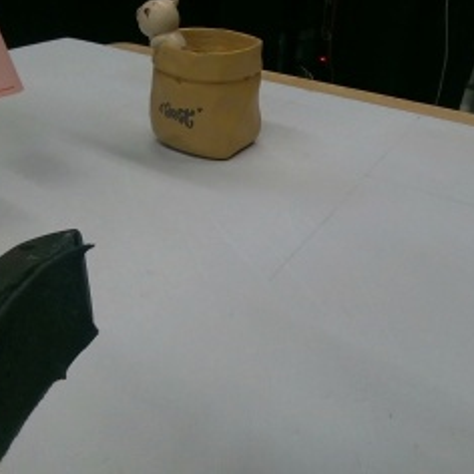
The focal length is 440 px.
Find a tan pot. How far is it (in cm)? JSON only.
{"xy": [205, 77], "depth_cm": 28.8}
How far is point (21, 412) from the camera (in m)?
0.067
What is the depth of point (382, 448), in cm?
14.9
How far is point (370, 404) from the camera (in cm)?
16.3
